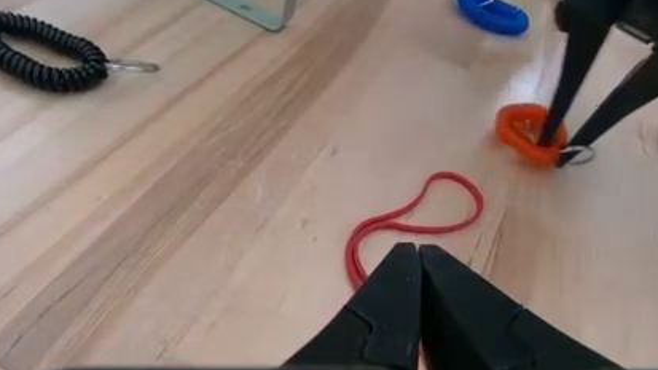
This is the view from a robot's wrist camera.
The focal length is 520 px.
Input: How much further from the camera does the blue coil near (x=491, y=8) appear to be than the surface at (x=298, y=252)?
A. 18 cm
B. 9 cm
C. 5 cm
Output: A
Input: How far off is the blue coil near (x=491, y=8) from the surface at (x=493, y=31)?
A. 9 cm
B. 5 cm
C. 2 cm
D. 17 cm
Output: C
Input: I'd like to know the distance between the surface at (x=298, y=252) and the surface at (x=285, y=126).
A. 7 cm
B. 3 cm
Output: A
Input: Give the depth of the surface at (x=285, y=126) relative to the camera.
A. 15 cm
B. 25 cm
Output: B
